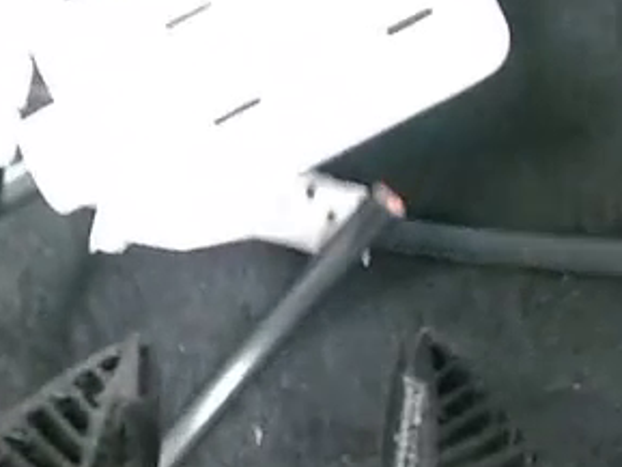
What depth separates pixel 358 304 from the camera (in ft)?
0.463

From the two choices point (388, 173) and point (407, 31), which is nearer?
point (407, 31)

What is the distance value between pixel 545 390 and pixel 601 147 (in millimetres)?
35

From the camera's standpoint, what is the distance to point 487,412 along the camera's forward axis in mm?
114

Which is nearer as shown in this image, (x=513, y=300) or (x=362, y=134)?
(x=362, y=134)

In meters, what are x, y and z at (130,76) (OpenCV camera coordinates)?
(-0.022, -0.019, 0.118)

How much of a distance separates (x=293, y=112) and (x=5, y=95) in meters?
0.038

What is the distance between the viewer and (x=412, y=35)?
11.4 cm

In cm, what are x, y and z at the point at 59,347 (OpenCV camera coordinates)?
(-3.9, 1.7, 14.7)

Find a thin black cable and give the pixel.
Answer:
(244, 351)

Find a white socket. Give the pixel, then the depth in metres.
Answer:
[265,39], 0.115 metres

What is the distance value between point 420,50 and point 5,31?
0.171ft

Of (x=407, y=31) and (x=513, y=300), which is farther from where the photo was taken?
(x=513, y=300)

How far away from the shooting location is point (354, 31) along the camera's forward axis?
0.114 m

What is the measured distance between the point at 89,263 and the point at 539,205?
6.5 centimetres

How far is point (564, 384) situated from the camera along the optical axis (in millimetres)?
141

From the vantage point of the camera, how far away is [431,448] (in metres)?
0.108

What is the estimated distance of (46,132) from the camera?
0.120 metres

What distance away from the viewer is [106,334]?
146mm
